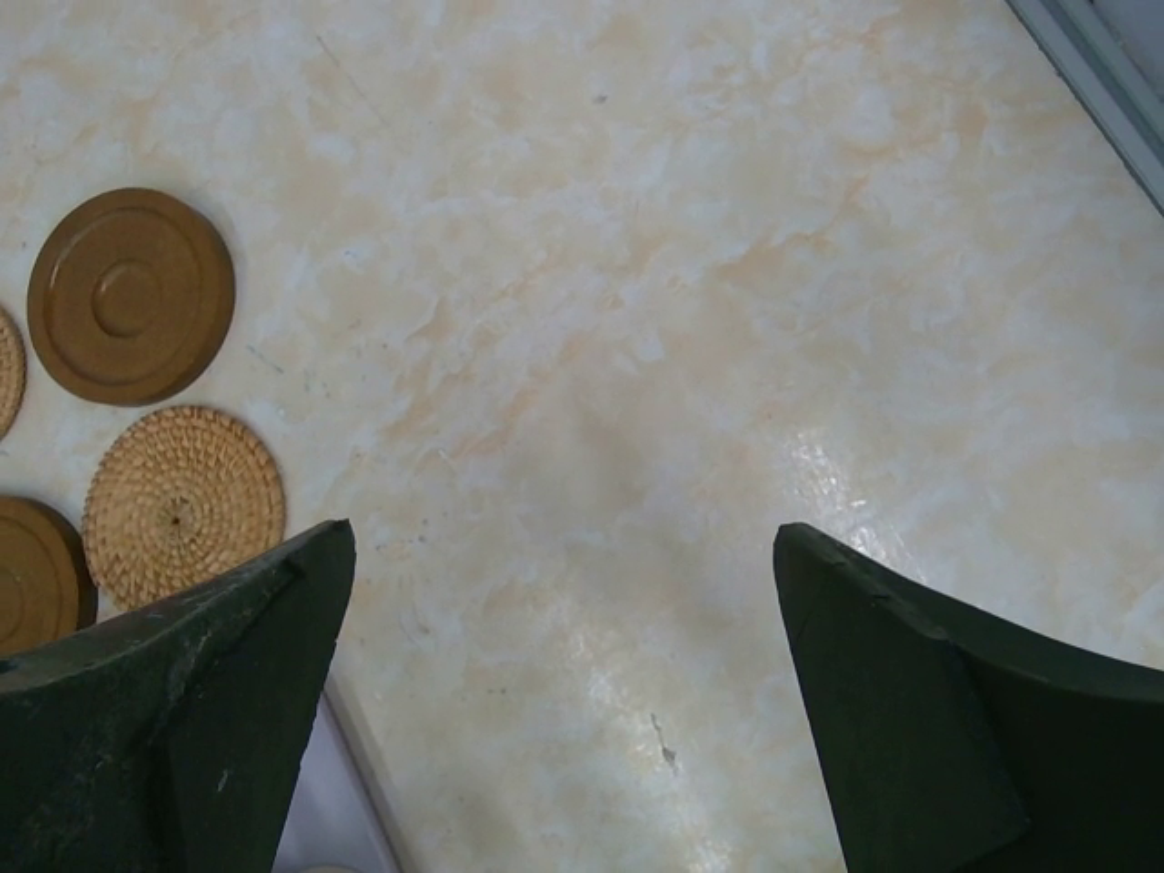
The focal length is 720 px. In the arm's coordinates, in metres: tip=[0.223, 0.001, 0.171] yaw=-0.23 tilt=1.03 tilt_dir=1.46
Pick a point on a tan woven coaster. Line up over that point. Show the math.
Tan woven coaster: pixel (184, 504)
Spot straight below the gripper: (640, 544)
Offset right in the image: about -0.217 m
Offset up in the image: about 0.017 m
Image right, in the arm's axes = (cos(yaw), sin(yaw)) = (cos(-0.23), sin(-0.23)) = (0.974, -0.228)
Image up, in the arm's axes = (-sin(yaw), cos(yaw)) = (0.228, 0.974)
Move = offset right * image right + offset up * image up = -0.217 * (0.974, -0.228) + 0.017 * (0.228, 0.974) = (-0.207, 0.066) m
Target = tip + move = (0.223, 0.001) + (-0.207, 0.066) = (0.016, 0.067) m
Length of the move = sqrt((-0.207)^2 + 0.066^2) = 0.217 m
Lined up before the move (within 0.02 m)? 0.217 >= 0.02, so no
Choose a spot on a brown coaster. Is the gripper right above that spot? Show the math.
Brown coaster: pixel (131, 286)
Spot straight below the gripper: (640, 544)
Offset right in the image: about -0.250 m
Offset up in the image: about 0.125 m
Image right, in the arm's axes = (cos(yaw), sin(yaw)) = (cos(-0.23), sin(-0.23)) = (0.974, -0.228)
Image up, in the arm's axes = (-sin(yaw), cos(yaw)) = (0.228, 0.974)
Move = offset right * image right + offset up * image up = -0.250 * (0.974, -0.228) + 0.125 * (0.228, 0.974) = (-0.215, 0.179) m
Target = tip + move = (0.223, 0.001) + (-0.215, 0.179) = (0.008, 0.180) m
Length of the move = sqrt((-0.215)^2 + 0.179^2) = 0.280 m
Lined up (within 0.02 m)? 0.280 >= 0.02, so no
